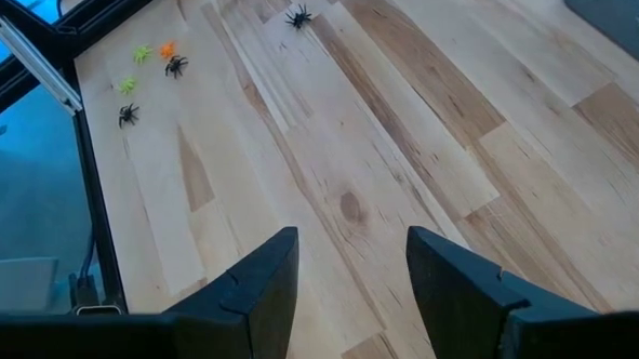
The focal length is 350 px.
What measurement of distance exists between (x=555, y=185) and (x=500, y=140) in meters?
0.055

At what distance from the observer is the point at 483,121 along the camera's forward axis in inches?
11.91

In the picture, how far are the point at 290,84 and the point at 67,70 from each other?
387mm

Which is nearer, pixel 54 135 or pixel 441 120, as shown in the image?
pixel 441 120

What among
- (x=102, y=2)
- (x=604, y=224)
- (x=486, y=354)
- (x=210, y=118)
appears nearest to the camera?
(x=486, y=354)

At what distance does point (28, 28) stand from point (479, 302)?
2.121ft

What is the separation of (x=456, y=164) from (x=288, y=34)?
0.249 meters

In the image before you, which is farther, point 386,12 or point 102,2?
point 102,2

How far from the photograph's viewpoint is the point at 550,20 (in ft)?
1.023

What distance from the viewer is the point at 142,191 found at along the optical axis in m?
0.406

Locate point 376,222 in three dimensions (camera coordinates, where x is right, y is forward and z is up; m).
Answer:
(0.050, 0.305, -0.037)

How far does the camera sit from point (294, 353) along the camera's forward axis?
0.291 meters

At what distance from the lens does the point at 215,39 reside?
45.1cm

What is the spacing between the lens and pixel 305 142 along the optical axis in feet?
1.166

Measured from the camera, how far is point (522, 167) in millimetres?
280

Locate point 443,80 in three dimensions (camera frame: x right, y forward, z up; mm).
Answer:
(117, 328, 93)

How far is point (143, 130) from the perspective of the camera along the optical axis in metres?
0.440

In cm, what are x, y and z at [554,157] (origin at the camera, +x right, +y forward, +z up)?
(18.7, 27.4, 1.8)

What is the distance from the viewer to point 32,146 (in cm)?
50.6

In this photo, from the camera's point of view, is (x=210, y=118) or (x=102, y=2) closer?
(x=210, y=118)

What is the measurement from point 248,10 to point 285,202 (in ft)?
0.883

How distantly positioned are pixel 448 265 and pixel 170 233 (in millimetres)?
353

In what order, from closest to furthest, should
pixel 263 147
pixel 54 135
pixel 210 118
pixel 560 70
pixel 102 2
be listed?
pixel 560 70 → pixel 263 147 → pixel 210 118 → pixel 54 135 → pixel 102 2
